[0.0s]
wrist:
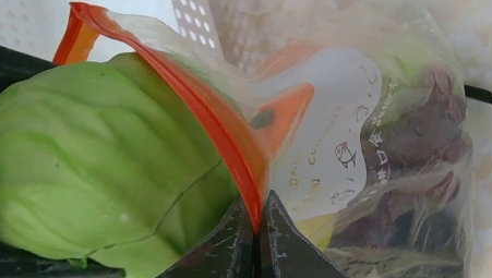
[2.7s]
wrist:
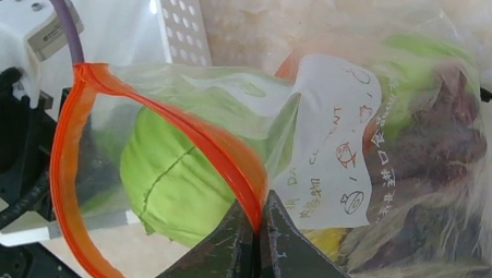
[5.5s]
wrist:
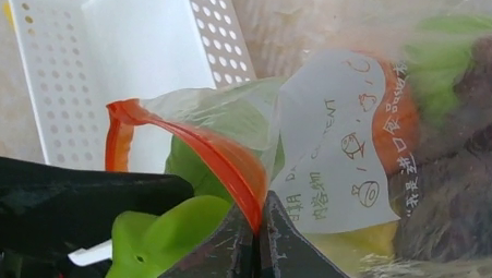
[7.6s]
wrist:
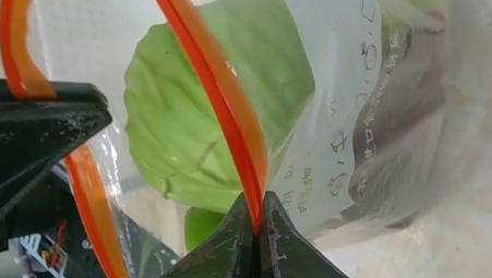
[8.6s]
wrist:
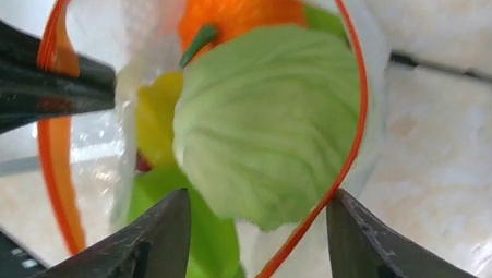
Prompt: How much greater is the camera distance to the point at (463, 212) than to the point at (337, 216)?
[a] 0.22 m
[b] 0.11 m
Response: [a] 0.22 m

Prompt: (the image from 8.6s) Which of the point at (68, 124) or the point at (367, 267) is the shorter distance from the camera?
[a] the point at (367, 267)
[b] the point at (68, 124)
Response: [a] the point at (367, 267)

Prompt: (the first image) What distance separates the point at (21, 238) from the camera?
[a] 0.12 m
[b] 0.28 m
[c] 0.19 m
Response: [a] 0.12 m

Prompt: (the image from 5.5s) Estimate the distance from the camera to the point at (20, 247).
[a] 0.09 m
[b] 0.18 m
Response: [b] 0.18 m

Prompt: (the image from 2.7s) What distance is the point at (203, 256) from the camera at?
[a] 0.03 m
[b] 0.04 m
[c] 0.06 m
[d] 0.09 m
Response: [d] 0.09 m

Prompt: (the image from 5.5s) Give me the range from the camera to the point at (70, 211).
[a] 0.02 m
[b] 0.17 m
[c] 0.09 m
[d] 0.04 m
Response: [b] 0.17 m

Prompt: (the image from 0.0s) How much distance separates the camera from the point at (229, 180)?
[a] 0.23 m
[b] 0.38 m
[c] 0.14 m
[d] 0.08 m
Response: [c] 0.14 m

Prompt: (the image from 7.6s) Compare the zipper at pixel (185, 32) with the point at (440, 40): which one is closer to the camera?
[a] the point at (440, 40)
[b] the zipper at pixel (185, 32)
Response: [b] the zipper at pixel (185, 32)

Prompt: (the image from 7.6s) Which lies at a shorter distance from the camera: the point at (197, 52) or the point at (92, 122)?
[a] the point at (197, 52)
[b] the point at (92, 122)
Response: [a] the point at (197, 52)

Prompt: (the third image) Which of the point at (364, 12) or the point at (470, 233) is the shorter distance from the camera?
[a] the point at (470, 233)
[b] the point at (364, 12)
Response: [a] the point at (470, 233)

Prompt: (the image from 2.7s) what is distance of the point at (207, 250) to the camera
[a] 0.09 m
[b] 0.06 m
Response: [a] 0.09 m

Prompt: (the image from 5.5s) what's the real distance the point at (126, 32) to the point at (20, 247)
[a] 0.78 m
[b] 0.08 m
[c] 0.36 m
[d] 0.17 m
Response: [c] 0.36 m

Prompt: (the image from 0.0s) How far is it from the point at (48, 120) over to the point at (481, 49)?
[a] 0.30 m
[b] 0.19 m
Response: [a] 0.30 m

